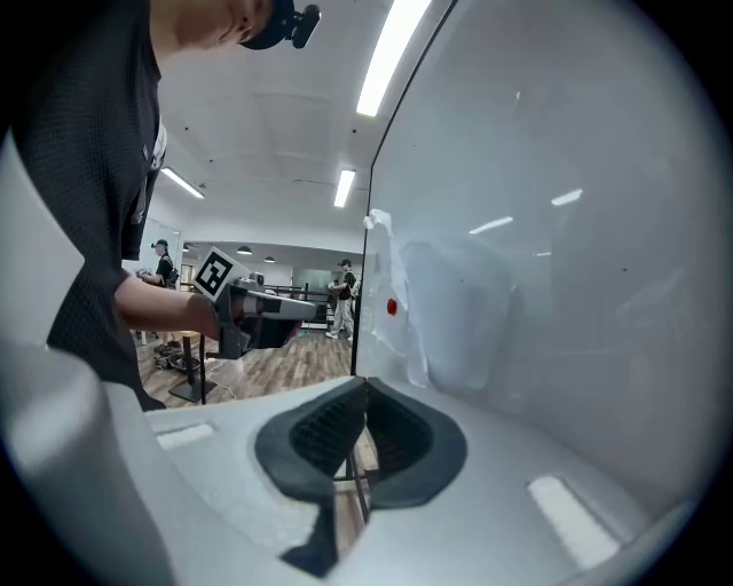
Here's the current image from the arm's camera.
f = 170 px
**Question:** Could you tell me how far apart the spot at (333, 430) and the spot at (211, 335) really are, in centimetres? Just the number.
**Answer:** 24.8

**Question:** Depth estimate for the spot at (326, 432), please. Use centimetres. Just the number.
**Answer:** 7.3

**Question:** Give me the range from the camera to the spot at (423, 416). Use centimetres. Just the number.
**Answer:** 6.7

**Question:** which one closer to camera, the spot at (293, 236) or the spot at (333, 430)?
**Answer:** spot at (333, 430)

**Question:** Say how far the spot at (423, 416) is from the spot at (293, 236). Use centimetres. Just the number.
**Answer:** 480.8

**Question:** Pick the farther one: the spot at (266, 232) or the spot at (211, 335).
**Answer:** spot at (266, 232)

